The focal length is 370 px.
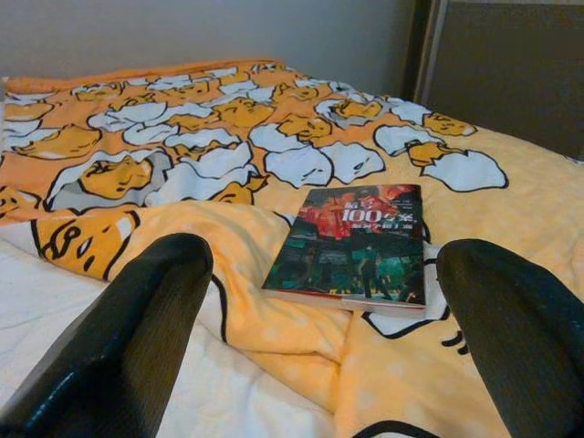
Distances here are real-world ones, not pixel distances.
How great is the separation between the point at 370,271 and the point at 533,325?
0.269 metres

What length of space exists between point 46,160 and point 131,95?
36.5 centimetres

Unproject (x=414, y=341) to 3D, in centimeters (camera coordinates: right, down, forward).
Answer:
(8.8, 8.8, 27.0)

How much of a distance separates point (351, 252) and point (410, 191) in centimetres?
13.2

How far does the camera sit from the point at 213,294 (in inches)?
12.54

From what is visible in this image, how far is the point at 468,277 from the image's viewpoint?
91 millimetres

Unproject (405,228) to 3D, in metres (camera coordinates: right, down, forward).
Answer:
(0.116, 0.008, 0.386)

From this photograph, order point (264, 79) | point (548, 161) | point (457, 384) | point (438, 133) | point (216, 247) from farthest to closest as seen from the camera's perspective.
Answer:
point (264, 79)
point (438, 133)
point (548, 161)
point (216, 247)
point (457, 384)

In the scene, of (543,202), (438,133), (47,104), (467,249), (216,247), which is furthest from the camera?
(47,104)

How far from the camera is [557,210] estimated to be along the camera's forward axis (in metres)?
0.456

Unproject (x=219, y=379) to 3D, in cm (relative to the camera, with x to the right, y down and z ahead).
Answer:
(-5.7, 12.1, 28.2)

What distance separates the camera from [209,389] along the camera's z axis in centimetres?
27.7

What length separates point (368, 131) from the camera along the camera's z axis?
0.684 metres

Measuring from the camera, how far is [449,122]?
2.406 feet

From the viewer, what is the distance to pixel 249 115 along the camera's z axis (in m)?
0.782

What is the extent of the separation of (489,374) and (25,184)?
621 mm

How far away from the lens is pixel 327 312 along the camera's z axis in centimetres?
30.2

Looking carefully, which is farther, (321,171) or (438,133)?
(438,133)

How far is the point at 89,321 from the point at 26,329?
33.8 cm

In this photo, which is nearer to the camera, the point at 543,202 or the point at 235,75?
the point at 543,202

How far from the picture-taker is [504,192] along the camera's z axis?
1.615 feet

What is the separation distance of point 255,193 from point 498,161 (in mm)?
377

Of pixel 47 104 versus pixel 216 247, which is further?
pixel 47 104
